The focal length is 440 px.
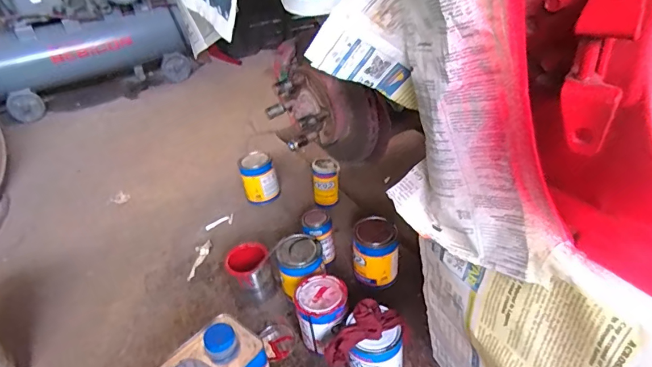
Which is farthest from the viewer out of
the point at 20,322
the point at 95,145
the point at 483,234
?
the point at 95,145

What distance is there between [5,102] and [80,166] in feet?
2.702

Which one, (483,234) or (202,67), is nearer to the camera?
(483,234)

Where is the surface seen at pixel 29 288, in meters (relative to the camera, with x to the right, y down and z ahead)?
(-0.786, 0.279, 1.172)

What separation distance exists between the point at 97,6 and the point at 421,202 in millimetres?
2315

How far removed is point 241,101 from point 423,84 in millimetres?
1684

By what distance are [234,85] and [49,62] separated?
2.853ft

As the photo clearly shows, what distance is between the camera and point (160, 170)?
163.0 cm

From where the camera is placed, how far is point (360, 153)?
0.727 metres

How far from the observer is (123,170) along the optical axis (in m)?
1.620

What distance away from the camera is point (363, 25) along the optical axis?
0.374 meters

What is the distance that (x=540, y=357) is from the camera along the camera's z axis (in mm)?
361

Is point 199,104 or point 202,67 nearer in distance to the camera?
point 199,104

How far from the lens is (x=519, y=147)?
0.317 m

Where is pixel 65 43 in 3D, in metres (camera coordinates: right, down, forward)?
(-1.302, -0.698, 2.206)

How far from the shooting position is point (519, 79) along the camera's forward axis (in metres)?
0.287

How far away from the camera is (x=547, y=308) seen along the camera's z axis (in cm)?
34.5

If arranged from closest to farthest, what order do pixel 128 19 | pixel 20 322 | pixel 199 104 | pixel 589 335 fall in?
pixel 589 335, pixel 20 322, pixel 199 104, pixel 128 19

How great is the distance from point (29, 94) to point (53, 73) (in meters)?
0.150

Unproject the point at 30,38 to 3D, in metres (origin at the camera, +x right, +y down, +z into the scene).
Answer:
(-1.427, -0.701, 2.136)

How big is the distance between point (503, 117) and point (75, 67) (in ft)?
7.754

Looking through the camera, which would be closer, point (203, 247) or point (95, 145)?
point (203, 247)

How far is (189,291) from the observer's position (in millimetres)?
1104
